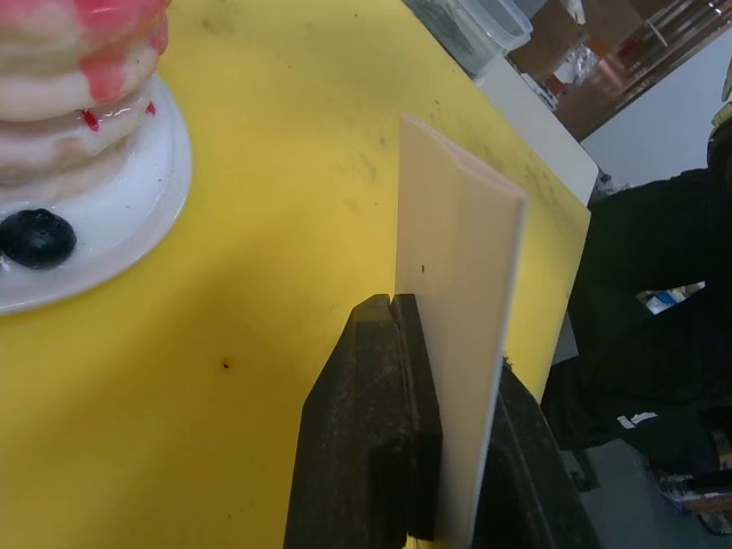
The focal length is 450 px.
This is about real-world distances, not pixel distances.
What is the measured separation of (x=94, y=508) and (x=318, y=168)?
14.9cm

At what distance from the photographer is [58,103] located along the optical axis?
0.300ft

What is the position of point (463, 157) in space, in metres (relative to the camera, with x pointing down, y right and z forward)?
(-0.016, 0.013, 0.062)

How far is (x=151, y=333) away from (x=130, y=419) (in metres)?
0.023

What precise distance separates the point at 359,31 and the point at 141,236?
0.248 m

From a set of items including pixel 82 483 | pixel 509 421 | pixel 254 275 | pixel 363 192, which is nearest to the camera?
pixel 509 421

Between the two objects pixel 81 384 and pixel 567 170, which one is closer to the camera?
pixel 81 384

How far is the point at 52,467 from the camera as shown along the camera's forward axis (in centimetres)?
9.3

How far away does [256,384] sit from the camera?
12.9 cm

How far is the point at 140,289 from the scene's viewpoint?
124mm

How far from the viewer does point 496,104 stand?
1.481ft

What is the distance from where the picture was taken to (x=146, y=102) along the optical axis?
4.78 inches

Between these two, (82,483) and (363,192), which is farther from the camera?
(363,192)

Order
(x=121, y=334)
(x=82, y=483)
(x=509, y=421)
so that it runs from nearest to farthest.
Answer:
(x=509, y=421)
(x=82, y=483)
(x=121, y=334)

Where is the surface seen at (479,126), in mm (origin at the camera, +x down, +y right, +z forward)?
(-115, 88, 351)

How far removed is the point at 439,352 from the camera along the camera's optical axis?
65 mm

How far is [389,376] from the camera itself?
6.6 centimetres

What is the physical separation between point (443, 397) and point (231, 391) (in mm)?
78

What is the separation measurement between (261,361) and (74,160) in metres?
0.071

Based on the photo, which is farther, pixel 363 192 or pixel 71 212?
pixel 363 192

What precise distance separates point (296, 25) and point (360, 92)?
0.053 m

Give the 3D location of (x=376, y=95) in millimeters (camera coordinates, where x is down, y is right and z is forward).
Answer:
(-108, 6, 272)

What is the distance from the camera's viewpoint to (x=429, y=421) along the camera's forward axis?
0.203 feet
